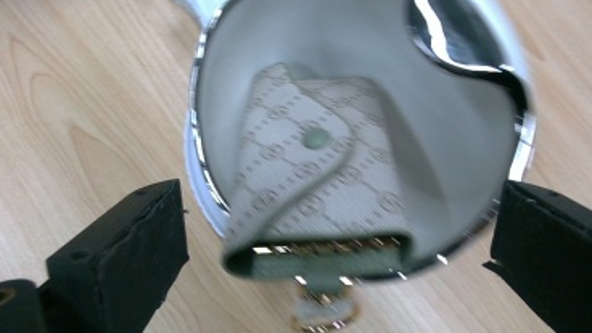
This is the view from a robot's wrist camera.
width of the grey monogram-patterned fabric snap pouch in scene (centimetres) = 5.9
